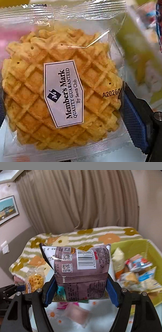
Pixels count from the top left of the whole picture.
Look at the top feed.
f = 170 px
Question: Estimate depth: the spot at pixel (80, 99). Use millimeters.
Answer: 104

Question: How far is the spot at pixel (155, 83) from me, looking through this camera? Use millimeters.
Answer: 308

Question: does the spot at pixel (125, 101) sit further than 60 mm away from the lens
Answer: yes

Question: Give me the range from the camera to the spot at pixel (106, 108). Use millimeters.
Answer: 111

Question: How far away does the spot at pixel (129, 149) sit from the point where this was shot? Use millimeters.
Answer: 316

